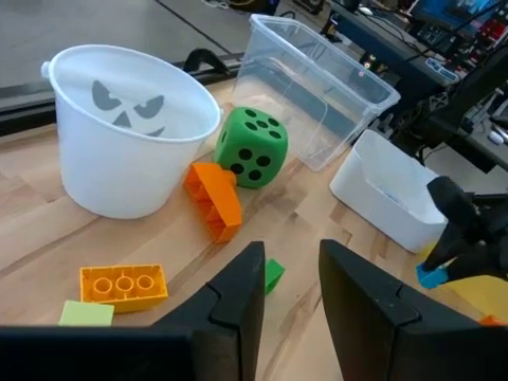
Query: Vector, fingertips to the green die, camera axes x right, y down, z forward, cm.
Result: (-2.3, -7.7, 31.2)
